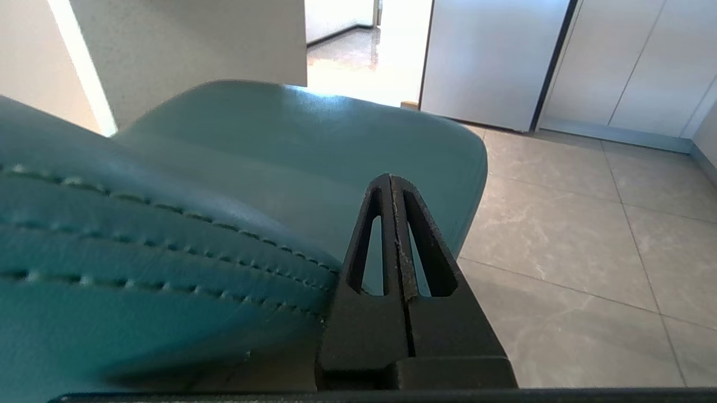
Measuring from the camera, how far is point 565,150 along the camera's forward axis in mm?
1869

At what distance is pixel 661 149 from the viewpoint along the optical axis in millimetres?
1905

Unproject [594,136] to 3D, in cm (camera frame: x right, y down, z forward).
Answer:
(125.4, -36.8, 192.3)

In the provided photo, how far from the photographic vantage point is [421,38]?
2.00 m

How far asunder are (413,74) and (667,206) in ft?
4.58

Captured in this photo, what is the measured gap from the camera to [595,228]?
134.4 centimetres

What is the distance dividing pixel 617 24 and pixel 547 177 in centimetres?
78.1

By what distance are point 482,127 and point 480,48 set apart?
0.43 meters

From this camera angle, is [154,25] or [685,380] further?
[685,380]

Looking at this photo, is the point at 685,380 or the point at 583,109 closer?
the point at 685,380

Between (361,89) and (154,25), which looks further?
(361,89)

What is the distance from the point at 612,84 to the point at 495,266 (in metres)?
1.29

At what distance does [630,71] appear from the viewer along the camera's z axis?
67.16 inches

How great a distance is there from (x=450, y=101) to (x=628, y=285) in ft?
4.32

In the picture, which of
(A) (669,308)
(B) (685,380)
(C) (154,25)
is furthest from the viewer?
(A) (669,308)

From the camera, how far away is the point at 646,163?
1778mm

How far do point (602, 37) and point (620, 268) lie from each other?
3.809 feet

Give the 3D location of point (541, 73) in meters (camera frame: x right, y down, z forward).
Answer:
(0.902, -0.660, 1.788)

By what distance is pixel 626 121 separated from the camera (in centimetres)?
181.5

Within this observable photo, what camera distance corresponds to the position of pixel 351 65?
2868mm

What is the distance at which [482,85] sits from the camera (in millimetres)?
1945

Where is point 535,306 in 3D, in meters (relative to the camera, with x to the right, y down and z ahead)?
(0.505, 0.291, 1.036)

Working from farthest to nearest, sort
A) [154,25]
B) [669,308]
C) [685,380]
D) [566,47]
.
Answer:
[566,47], [669,308], [685,380], [154,25]
